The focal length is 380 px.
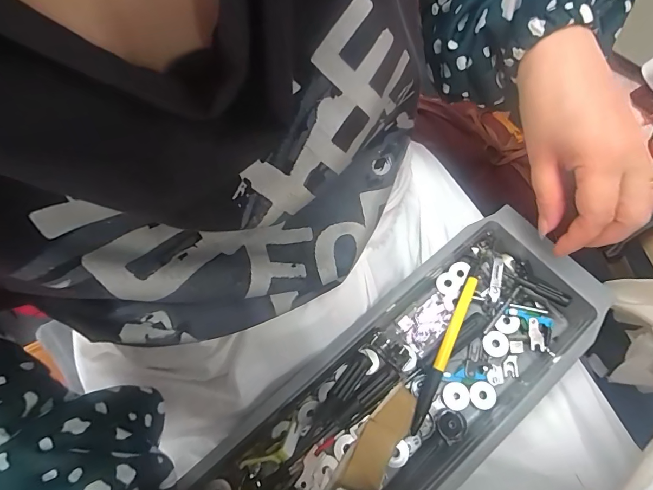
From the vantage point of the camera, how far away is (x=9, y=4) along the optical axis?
4.72 inches

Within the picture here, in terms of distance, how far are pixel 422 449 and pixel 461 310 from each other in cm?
11.0

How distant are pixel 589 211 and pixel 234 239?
21.7cm

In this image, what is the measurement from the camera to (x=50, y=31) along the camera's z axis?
0.414ft

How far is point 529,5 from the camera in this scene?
0.227 m

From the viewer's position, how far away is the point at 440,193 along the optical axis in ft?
1.190

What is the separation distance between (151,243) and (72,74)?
8.0cm

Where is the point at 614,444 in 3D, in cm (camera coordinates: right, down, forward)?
(21.7, 15.0, 26.4)

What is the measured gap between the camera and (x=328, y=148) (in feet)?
0.633

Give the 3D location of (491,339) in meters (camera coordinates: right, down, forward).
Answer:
(0.137, 0.078, 0.303)

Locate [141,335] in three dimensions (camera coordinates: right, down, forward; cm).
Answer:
(-10.9, 5.4, 23.9)

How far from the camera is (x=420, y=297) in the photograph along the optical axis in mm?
326

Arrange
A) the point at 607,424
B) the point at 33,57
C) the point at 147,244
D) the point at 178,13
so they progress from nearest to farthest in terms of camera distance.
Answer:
1. the point at 33,57
2. the point at 178,13
3. the point at 147,244
4. the point at 607,424

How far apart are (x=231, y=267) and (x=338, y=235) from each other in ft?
0.239

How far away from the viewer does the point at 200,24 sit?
16.7cm

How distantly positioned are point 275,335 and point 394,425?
0.116 meters

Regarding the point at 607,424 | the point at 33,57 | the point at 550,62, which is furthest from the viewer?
the point at 607,424

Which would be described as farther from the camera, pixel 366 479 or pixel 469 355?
pixel 469 355

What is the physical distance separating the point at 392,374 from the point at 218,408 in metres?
0.135

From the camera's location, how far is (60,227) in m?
0.164

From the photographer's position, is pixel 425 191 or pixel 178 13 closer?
pixel 178 13

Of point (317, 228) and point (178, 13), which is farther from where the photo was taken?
point (317, 228)

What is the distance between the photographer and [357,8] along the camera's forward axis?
164mm
